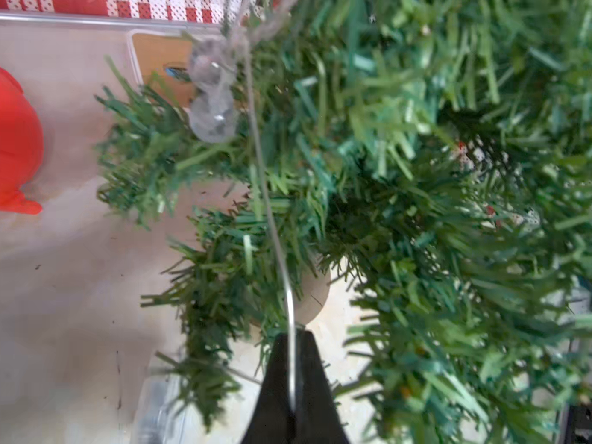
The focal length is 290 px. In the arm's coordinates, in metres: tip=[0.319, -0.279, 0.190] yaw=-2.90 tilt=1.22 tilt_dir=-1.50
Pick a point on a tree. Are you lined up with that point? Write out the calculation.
Tree: at (480, 40)
Going straight down, the gripper lands at: (194, 407)
Error right in the picture ~ 0.019 m
Error up in the picture ~ 0.057 m
Picture right, in the arm's axes = (cos(yaw), sin(yaw)) = (cos(-2.90), sin(-2.90)) = (-0.971, -0.239)
Picture up, in the arm's axes = (-sin(yaw), cos(yaw)) = (0.239, -0.971)
Move = error right * picture right + error up * picture up = 0.019 * (-0.971, -0.239) + 0.057 * (0.239, -0.971) = (-0.005, -0.060) m
Target = tip + move = (0.319, -0.279) + (-0.005, -0.060) = (0.314, -0.339) m
Distance to move = sqrt((-0.005)**2 + (-0.060)**2) = 0.060 m
Lined up (within 0.02 m)? 0.060 >= 0.02, so no
